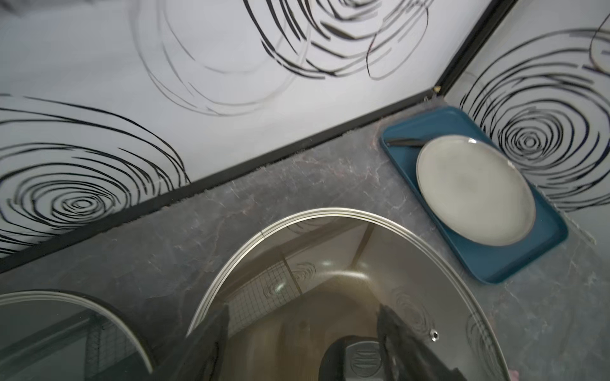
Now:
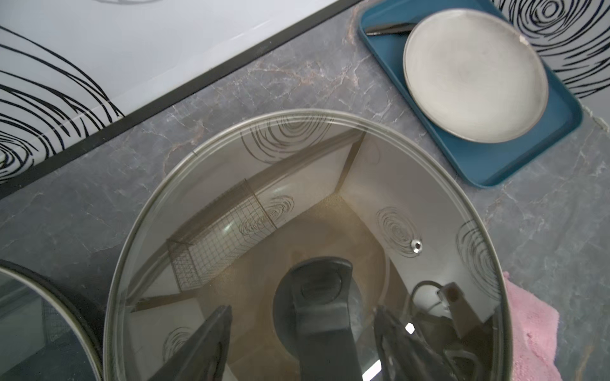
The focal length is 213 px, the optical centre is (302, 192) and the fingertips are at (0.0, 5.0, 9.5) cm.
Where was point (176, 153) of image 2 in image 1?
[230, 220]
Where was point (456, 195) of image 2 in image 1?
[461, 288]
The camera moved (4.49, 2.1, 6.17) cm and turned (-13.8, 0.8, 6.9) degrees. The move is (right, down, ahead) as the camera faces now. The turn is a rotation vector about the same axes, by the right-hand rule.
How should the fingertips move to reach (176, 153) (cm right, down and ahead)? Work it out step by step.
Match in image 1: (230, 220)
Lens distortion: small
Without the rotation = (230, 220) rotated by (13.8, -0.8, -6.9) degrees = (228, 177)
Parallax in x = 228 - 176 = 52 px
Pixels from centre = 228 - 302 = -74 px
Depth = (focal length * move right - pixels from centre * move ahead) / parallax = (213 * 4.49 - (-74) * 6.17) / 52 = (956.37 - (-456.58)) / 52 = 1412.95 / 52 = 27.2 cm
Right of the camera ≈ -16.2 cm
Down from the camera ≈ -4.7 cm
Offset = (right, down, depth) - fingertips = (-16.2, -4.7, 27.2) - (0.0, 5.0, 9.5) = (-16.2, -9.7, 17.7) cm
Would the fingertips close on that exact spot? no
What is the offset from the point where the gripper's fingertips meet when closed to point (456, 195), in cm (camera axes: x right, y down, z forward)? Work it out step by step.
Match in image 1: (461, 288)
Lens distortion: small, but non-square pixels can throw off triangulation
Depth by eye ≈ 18.7 cm
Right of the camera = (x - centre x) * depth / focal length = (456 - 302) * 18.7 / 213 = 13.5 cm
Down from the camera = (y - centre y) * depth / focal length = (195 - 192) * 18.7 / 213 = 0.3 cm
Offset = (right, down, depth) - fingertips = (13.5, 0.3, 18.7) - (0.0, 5.0, 9.5) = (13.5, -4.7, 9.2) cm
Would the fingertips close on that exact spot? no
